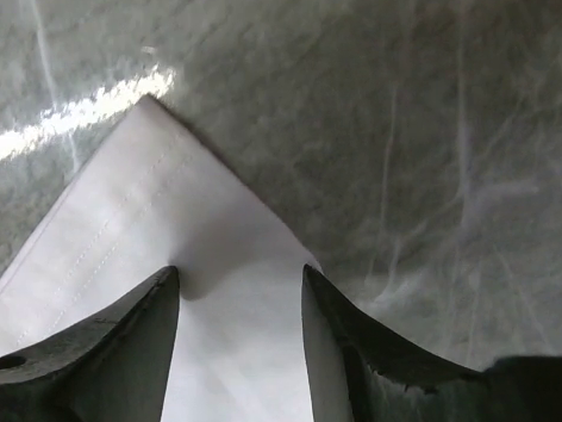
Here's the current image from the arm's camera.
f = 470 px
<question>Find the depth of the spot at (6, 171). In inches, please. Tell me briefly.</question>
<answer>Roughly 5.5 inches.</answer>
<question>If you measured straight from the spot at (261, 103) to the spot at (301, 132) with a ruler, what would you get in inches? Tell me briefly.</question>
<answer>0.6 inches or so.</answer>
<question>which is nearer, the spot at (77, 305) or the spot at (301, 132)
Tell me briefly.</question>
<answer>The spot at (301, 132), it seems.</answer>
<question>depth from camera for the spot at (341, 396)
In inches, please. Tell me briefly.</question>
<answer>About 3.2 inches.</answer>
